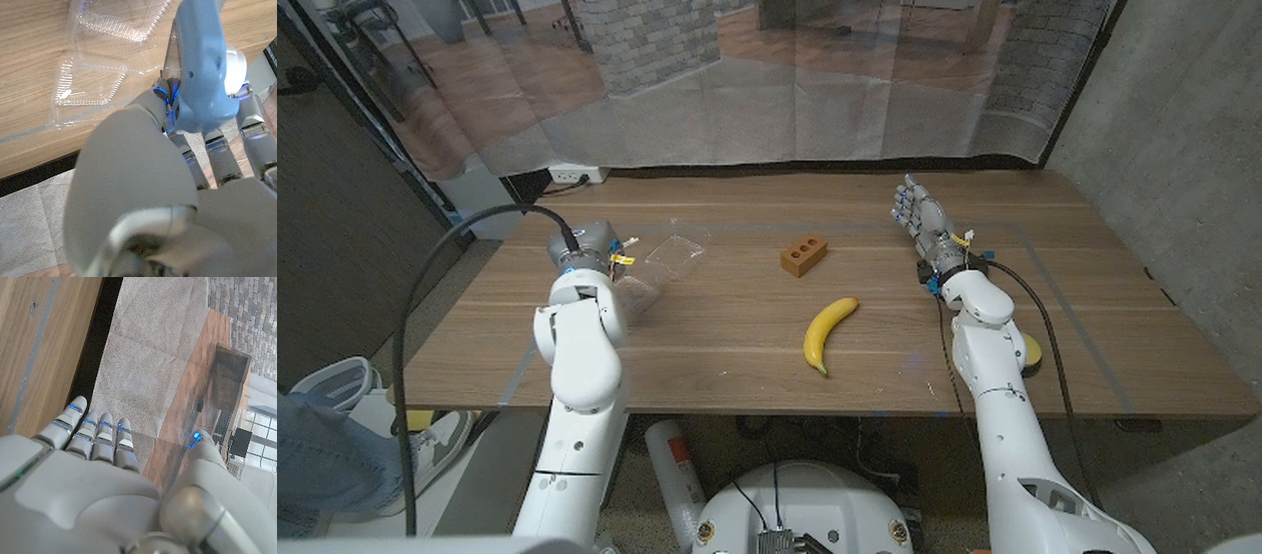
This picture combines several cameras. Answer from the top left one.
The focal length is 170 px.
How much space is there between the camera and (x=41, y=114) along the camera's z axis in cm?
35.3

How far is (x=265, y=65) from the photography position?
1587mm

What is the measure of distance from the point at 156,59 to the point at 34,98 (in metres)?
0.216

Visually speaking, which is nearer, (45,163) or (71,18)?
(71,18)

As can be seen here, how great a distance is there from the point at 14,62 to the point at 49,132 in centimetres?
22.0

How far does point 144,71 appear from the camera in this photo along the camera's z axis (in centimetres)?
33.2

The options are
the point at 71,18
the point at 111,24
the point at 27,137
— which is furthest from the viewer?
the point at 27,137

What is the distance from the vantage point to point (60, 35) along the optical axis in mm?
220

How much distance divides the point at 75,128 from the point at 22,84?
0.629ft

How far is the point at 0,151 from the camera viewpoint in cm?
43.3

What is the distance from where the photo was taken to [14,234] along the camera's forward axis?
1.765ft

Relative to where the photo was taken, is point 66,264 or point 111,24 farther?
point 66,264

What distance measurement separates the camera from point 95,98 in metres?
0.349

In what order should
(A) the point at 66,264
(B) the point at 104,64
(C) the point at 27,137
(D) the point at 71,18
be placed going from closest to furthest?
1. (D) the point at 71,18
2. (B) the point at 104,64
3. (C) the point at 27,137
4. (A) the point at 66,264

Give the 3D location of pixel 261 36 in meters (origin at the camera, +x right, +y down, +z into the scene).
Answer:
(0.270, -0.205, 0.358)

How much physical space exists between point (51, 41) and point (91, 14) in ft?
0.192

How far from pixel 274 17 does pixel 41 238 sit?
2.534 ft

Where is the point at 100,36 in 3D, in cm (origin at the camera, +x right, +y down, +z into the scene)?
(-4.8, -12.2, 23.5)

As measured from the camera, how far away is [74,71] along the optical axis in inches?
10.73

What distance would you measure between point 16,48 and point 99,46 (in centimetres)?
9.5

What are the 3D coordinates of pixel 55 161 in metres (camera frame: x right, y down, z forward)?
(-0.276, 0.075, 0.606)

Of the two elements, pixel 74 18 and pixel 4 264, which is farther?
pixel 4 264

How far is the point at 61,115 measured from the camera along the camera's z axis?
32.6 centimetres
